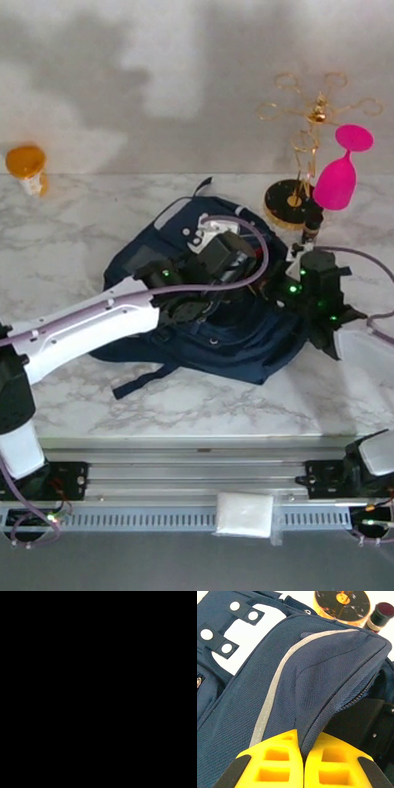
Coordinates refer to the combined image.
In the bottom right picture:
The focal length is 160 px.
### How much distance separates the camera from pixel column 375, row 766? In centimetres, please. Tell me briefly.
From where the picture was taken, pixel column 375, row 766 is about 5.7 centimetres away.

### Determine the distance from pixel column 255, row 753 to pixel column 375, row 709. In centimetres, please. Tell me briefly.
Pixel column 375, row 709 lies at a distance from pixel column 255, row 753 of about 10.0 centimetres.

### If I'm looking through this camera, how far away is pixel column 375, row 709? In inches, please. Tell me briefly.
Pixel column 375, row 709 appears at a camera distance of 4.9 inches.

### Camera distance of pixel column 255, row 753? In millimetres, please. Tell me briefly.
Measured from the camera, pixel column 255, row 753 is 66 millimetres away.

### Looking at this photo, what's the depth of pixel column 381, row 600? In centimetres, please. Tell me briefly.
From where the picture was taken, pixel column 381, row 600 is about 45.4 centimetres away.

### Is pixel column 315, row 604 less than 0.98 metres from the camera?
yes

